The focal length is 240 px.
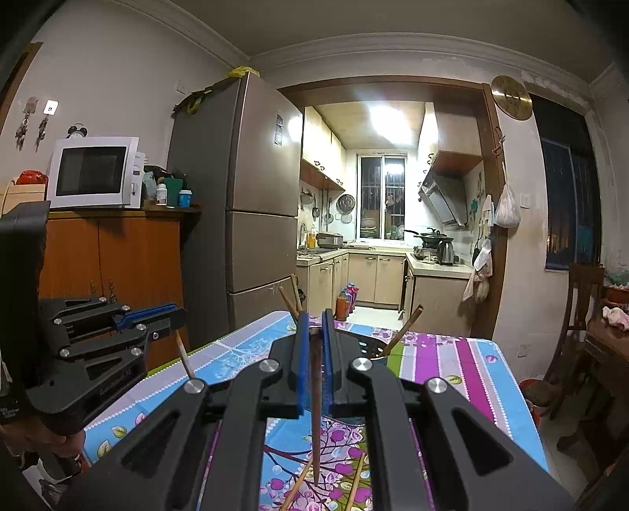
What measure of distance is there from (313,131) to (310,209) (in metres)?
1.248

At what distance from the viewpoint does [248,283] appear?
3.548 feet

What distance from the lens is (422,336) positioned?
66.8 cm

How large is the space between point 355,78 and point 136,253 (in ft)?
5.566

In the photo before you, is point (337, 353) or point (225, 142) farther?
point (225, 142)

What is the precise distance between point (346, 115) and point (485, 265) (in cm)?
214.4

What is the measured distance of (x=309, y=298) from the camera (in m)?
1.972

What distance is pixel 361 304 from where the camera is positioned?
10.740ft

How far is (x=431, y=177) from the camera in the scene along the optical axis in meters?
2.137

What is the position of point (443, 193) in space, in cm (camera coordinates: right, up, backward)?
(123.2, 63.8, -204.0)

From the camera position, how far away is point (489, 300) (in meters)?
1.270

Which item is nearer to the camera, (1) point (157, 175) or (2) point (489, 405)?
(2) point (489, 405)

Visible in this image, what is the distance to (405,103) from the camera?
6.317 ft

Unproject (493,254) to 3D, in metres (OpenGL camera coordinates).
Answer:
(1.135, 0.038, -1.244)

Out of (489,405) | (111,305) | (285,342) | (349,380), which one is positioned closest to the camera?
(349,380)

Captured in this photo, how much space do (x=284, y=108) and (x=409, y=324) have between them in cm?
132.5

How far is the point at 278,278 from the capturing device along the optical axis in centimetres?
131.2
